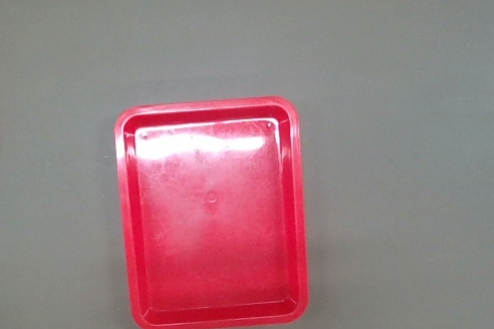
Width across the plain red tray at 211,182, please.
about 26 centimetres
Compute the depth of the plain red tray at 211,182 in camera coordinates.
about 59 centimetres
